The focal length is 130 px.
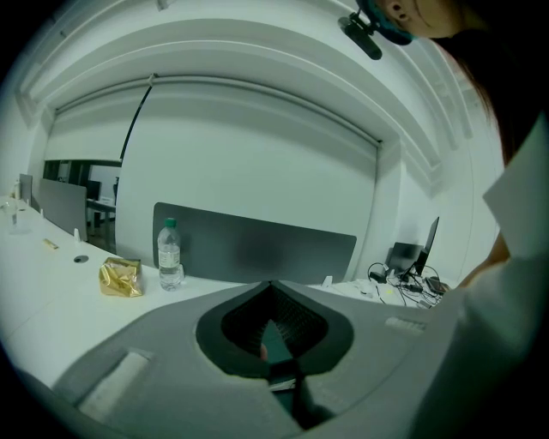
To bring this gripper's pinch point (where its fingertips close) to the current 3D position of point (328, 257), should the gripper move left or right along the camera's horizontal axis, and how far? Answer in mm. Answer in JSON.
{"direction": "right", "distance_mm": 228}

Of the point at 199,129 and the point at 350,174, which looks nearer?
the point at 199,129

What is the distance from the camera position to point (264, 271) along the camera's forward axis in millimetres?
457

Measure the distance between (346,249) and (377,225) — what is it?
55.2cm

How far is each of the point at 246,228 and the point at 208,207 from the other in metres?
0.341

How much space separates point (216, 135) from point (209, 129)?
5.7 cm

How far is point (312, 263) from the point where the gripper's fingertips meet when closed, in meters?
0.440

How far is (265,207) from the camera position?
0.701 m

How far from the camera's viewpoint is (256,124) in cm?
63.6

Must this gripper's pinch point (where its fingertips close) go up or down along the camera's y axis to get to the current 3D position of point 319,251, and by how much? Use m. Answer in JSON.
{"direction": "down", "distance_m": 0.084}

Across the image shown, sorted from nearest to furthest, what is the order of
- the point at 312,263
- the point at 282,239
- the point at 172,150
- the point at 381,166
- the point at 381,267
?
the point at 282,239 → the point at 312,263 → the point at 172,150 → the point at 381,267 → the point at 381,166

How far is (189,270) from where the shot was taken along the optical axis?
0.397m

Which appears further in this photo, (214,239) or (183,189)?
(183,189)

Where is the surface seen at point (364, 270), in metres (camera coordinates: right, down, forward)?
(0.721, 0.413, 0.844)

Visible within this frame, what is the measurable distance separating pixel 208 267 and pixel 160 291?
0.577ft

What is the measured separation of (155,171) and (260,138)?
0.611m

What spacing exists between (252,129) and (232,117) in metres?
0.143

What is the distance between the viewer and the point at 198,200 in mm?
618

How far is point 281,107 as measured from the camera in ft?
2.140

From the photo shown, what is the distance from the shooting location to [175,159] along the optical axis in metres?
0.562

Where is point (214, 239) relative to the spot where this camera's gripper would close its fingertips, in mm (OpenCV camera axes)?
(-200, 19, 290)

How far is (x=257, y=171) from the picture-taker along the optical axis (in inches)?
26.36

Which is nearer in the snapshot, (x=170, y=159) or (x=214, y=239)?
(x=214, y=239)

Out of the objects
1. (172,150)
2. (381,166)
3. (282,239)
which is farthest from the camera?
(381,166)

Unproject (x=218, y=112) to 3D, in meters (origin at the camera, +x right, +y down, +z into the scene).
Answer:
(-0.306, -0.594, 0.579)

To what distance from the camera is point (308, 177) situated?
73.7cm

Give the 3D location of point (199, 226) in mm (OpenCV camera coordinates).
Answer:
(-235, 29, 382)
